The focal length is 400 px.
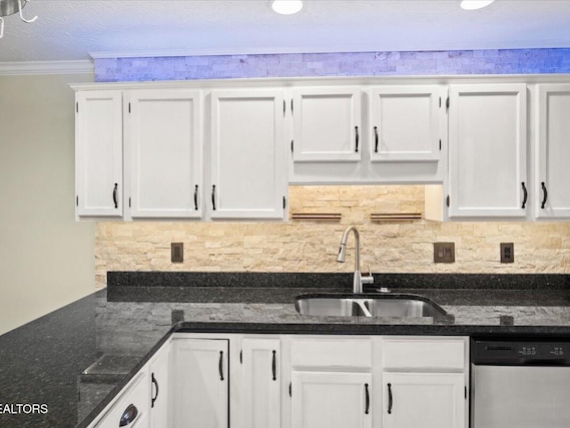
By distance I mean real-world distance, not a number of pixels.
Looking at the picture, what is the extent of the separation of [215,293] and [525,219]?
1.76 metres

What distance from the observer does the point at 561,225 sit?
8.09 ft

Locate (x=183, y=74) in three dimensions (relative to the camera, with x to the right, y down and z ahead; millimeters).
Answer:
(-643, -884, 2545)

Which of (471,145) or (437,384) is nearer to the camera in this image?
(437,384)

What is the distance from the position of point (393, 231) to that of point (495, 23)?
4.11ft

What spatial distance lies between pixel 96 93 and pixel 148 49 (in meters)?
0.47

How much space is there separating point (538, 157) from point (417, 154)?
64 centimetres

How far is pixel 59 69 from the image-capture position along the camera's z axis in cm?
261

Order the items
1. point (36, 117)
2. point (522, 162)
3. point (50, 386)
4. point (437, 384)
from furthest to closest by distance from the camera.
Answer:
point (36, 117), point (522, 162), point (437, 384), point (50, 386)

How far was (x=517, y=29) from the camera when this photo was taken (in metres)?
2.24

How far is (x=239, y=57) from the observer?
2.53m

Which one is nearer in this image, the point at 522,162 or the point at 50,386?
the point at 50,386

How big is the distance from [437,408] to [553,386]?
1.64 ft

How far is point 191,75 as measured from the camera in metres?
2.54

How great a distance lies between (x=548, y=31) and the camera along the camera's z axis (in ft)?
7.46

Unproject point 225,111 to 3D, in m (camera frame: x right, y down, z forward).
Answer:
(-0.33, -0.56, 2.21)

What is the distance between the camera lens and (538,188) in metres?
2.16

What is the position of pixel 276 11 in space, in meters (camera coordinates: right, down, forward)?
(-0.04, -1.01, 2.01)

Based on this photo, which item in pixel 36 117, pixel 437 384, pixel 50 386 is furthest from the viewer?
pixel 36 117

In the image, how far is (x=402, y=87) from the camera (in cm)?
217

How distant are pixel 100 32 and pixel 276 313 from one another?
1820 millimetres

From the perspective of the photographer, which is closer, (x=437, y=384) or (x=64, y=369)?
(x=64, y=369)

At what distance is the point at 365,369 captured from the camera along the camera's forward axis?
182 cm
